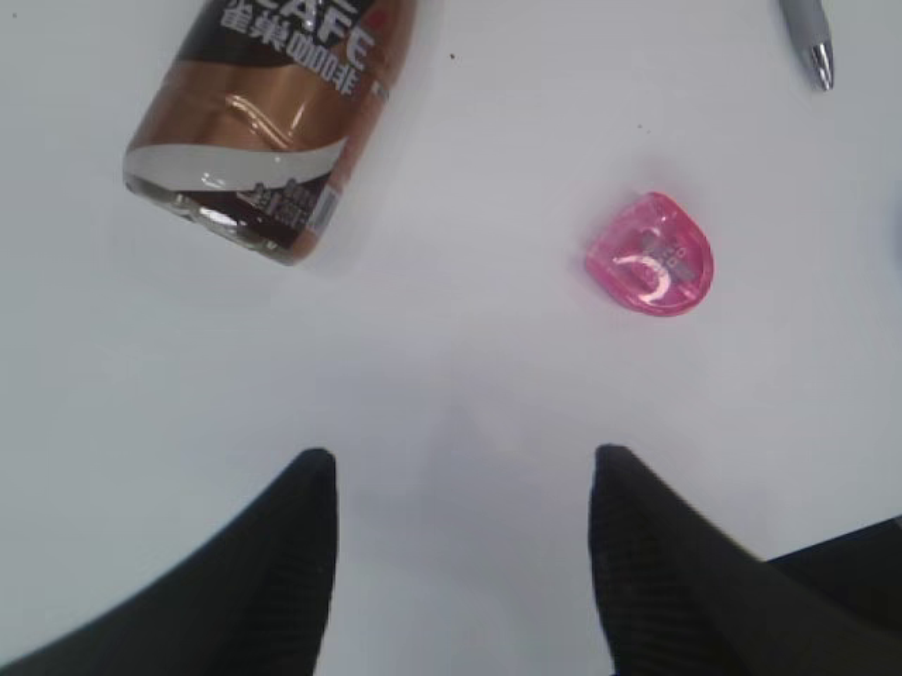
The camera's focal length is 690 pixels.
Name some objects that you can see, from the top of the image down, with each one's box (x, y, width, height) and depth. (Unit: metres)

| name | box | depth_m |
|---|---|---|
| gray pen | [781, 0, 53, 92] | 0.245 |
| pink plastic pencil sharpener | [586, 193, 129, 124] | 0.241 |

